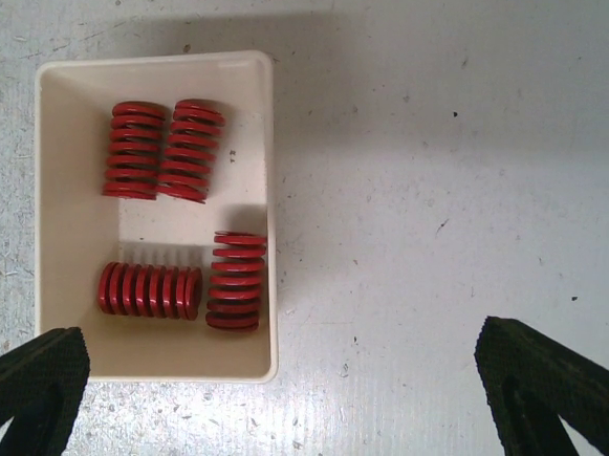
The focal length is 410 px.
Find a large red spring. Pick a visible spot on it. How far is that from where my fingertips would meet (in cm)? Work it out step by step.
Where the fingertips would meet: pixel (274, 343), depth ≈ 9.6 cm
Large red spring: pixel (137, 123), depth ≈ 22.3 cm
Forward = object depth - fingertip depth = 22.3 - 9.6 = 12.7 cm
Right of the fingertips ≈ -7.4 cm
Down from the fingertips ≈ -7.7 cm
Total distance = sqrt(forward^2 + right^2 + down^2) = sqrt(12.7^2 + (-7.4)^2 + (-7.7)^2) = 16.6 cm
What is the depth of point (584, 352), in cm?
23.2
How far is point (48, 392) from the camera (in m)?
0.08
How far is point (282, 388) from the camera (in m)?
0.24
